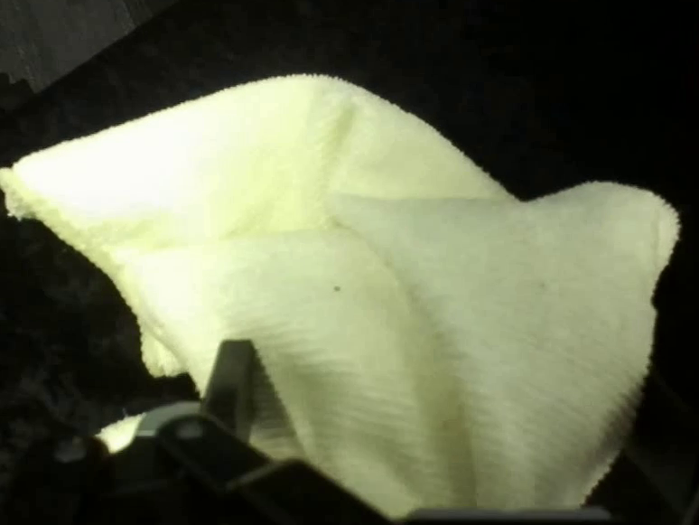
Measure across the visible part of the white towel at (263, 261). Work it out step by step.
Physical size ≈ 17.3 cm
Endpoints: (9, 169), (638, 397)
Size in pixels = √((638 − 9)² + (397 − 169)²) = 669 px
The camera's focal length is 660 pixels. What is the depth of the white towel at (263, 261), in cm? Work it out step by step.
Depth = focal length × physical size / size in pixels = 660 × 17.3 / 669 = 17.1 cm
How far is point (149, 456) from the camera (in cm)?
11.5
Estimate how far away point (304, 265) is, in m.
0.16
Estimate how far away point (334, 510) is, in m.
0.09
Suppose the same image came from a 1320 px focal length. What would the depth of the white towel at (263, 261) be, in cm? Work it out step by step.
Depth = focal length × physical size / size in pixels = 1320 × 17.3 / 669 = 34.1 cm
